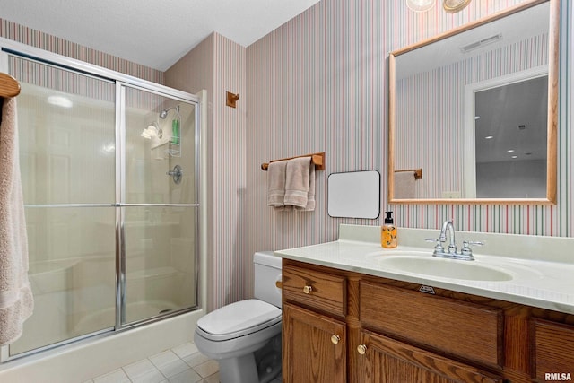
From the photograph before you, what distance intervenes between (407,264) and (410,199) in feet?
1.12

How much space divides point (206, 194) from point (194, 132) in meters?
0.51

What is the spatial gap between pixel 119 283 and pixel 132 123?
1.12 metres

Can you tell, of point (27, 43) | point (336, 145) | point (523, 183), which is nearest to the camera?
point (523, 183)

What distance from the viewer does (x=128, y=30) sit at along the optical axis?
208cm

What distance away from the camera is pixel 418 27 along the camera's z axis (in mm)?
1374

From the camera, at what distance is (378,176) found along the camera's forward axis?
148 cm

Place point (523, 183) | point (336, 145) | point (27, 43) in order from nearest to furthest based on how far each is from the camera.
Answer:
point (523, 183)
point (336, 145)
point (27, 43)

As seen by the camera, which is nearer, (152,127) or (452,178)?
(452,178)

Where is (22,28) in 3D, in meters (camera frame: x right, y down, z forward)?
(-1.94, -1.20, 2.03)

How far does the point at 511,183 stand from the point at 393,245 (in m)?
0.54

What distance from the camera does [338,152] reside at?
166 centimetres

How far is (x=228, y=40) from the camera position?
2205 millimetres

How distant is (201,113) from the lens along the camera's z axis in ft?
7.23

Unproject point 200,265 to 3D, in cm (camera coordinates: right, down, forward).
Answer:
(-68, 58, 218)

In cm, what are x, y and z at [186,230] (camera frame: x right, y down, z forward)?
(-79, 30, 219)

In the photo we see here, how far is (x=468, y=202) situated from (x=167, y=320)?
2.04 meters

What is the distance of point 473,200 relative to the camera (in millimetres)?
1199

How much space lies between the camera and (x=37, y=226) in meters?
1.71

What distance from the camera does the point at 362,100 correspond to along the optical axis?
5.10 ft

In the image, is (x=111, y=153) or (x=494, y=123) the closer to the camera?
(x=494, y=123)

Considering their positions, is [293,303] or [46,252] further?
[46,252]

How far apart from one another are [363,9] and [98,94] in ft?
5.73
